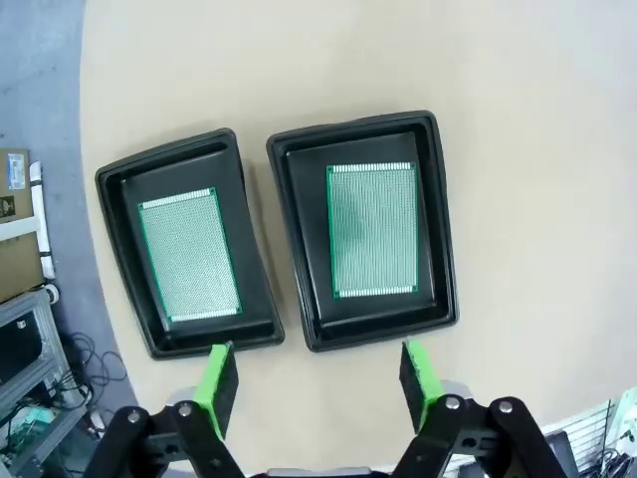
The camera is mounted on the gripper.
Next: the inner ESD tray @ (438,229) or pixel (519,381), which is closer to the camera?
the inner ESD tray @ (438,229)

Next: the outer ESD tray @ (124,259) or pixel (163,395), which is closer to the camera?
the outer ESD tray @ (124,259)

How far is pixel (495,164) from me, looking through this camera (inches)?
12.0 in

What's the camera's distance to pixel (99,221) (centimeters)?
31.2 cm

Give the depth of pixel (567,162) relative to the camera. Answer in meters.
0.304 m

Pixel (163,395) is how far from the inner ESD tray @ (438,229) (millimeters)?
335 mm

